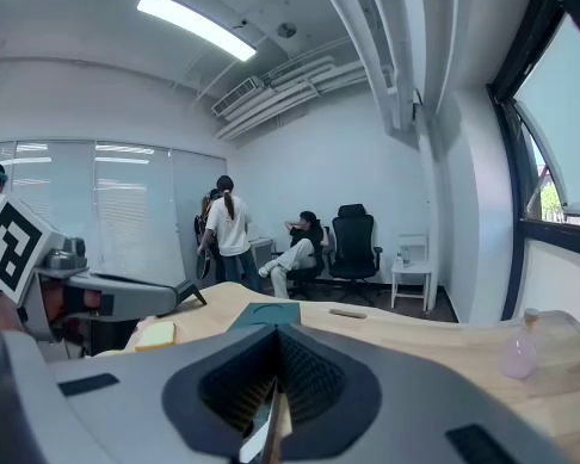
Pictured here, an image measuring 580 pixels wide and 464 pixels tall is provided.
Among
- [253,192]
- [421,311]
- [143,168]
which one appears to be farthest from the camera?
[253,192]

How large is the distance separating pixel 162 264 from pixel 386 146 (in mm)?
3534

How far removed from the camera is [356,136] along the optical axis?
2.25 metres

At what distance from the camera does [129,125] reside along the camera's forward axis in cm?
182.3

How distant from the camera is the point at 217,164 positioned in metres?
3.12

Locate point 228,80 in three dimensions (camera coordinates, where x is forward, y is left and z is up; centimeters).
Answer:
(234.9, 96.5, 249.0)

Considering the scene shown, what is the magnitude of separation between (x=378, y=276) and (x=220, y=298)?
220.3cm

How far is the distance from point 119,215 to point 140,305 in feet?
9.11

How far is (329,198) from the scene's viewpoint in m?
2.54

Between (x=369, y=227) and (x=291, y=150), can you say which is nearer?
(x=369, y=227)

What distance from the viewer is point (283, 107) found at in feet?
7.94

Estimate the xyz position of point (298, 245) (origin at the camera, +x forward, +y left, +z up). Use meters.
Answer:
(1.895, -0.095, -0.138)

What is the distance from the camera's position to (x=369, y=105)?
2.09m

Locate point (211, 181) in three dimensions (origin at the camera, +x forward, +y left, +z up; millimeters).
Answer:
(3029, 1405, 917)

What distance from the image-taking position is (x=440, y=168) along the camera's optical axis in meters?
1.50

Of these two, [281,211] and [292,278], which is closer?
[292,278]

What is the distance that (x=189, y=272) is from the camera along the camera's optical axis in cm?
265.1

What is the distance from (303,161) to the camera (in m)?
2.69

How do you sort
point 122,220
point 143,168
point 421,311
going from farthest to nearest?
1. point 143,168
2. point 122,220
3. point 421,311

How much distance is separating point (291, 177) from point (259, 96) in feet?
4.32

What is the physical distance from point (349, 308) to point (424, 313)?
1.66m

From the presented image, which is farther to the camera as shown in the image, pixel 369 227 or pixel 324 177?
pixel 324 177

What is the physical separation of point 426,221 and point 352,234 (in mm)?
940
